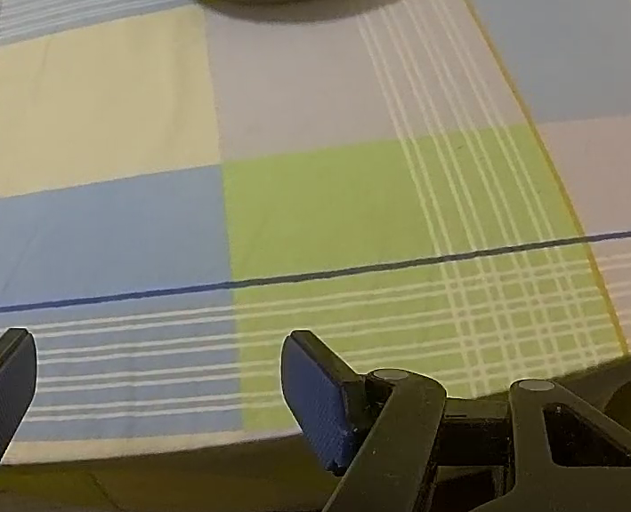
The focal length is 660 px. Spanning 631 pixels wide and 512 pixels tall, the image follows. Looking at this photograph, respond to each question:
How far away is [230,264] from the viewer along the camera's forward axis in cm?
32.7

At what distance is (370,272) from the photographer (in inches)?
12.55

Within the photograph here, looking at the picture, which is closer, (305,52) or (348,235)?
(348,235)

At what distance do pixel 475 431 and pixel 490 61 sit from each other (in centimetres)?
33.2

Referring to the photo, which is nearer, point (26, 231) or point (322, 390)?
point (322, 390)

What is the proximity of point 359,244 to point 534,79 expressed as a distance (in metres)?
0.153

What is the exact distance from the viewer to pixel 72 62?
0.417 metres

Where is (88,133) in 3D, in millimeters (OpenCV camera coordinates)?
(-136, -74, 381)

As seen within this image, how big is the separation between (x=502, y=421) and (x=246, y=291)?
23.5 cm

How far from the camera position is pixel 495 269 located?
31.3 centimetres

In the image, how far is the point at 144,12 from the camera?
17.18 inches

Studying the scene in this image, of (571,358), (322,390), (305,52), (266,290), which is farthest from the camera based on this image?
(305,52)

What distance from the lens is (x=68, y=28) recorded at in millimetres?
438

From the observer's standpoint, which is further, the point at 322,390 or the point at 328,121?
the point at 328,121

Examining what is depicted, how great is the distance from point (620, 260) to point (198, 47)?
285mm

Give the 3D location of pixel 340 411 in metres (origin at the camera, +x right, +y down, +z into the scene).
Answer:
(0.004, 0.024, 0.101)

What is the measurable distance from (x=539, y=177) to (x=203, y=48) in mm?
225

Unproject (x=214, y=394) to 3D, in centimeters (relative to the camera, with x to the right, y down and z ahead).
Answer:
(-4.3, 6.2, 29.3)

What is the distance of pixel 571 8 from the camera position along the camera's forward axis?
1.312 feet

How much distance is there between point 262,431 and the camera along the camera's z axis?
0.926 ft

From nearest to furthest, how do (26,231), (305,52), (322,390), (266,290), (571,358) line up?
(322,390) < (571,358) < (266,290) < (26,231) < (305,52)

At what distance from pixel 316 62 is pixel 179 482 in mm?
251

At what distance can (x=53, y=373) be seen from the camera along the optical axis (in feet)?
0.990
